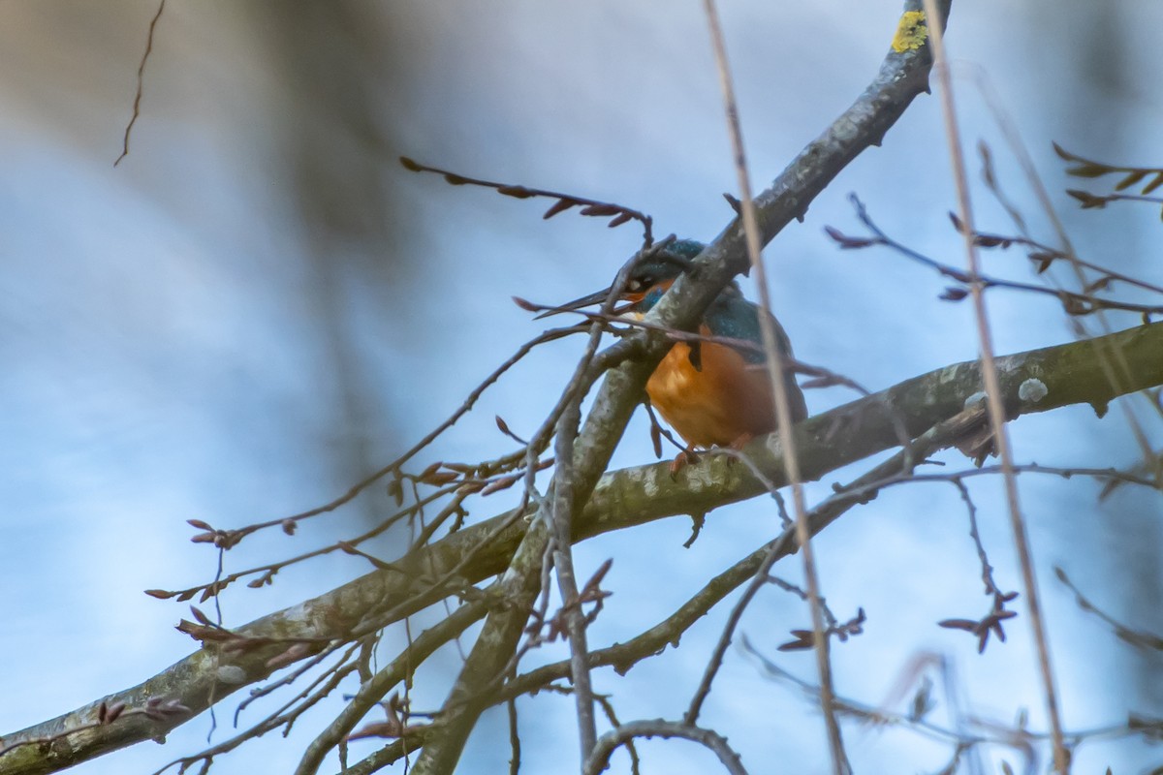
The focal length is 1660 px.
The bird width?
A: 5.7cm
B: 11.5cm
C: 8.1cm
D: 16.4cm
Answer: A: 5.7cm
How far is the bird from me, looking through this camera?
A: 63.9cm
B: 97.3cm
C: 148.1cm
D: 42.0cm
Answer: A: 63.9cm
